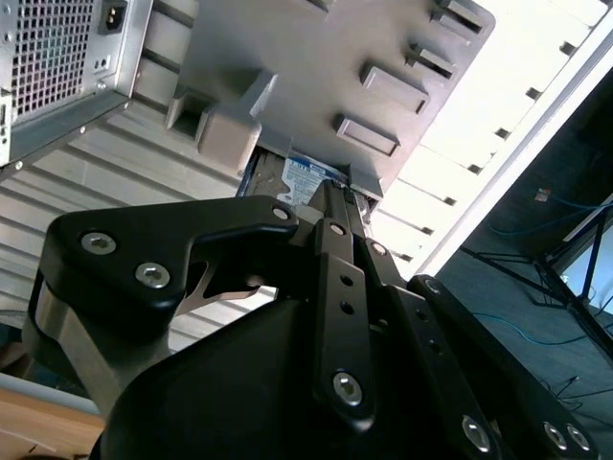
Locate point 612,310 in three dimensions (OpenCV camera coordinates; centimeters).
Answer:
(112.0, 30.0, 136.8)

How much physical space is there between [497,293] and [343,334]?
1.624 m

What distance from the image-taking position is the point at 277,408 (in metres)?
0.064

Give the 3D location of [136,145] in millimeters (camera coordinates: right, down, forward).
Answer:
(-164, -80, 366)

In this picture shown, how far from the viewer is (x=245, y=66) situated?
0.319m

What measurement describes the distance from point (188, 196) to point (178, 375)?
0.354 meters

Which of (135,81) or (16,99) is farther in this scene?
(135,81)

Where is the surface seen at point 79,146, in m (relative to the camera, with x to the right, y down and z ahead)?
(-0.223, -0.080, 0.369)

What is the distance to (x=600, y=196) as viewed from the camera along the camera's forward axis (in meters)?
1.264

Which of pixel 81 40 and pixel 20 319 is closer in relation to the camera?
pixel 81 40

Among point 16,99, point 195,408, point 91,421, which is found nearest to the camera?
point 195,408

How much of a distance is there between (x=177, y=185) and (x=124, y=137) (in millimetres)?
66

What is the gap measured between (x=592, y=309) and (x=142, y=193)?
5.177 ft

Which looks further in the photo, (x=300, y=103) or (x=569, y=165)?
(x=569, y=165)

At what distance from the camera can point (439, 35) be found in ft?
0.987

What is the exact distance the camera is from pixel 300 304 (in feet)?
0.299

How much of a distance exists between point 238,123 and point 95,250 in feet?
0.476

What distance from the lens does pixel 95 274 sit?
6.9cm

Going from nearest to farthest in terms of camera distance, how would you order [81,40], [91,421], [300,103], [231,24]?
1. [81,40]
2. [231,24]
3. [300,103]
4. [91,421]

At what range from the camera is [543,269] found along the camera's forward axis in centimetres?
125.4

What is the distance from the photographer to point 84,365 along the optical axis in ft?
0.239

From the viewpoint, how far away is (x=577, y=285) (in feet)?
4.180
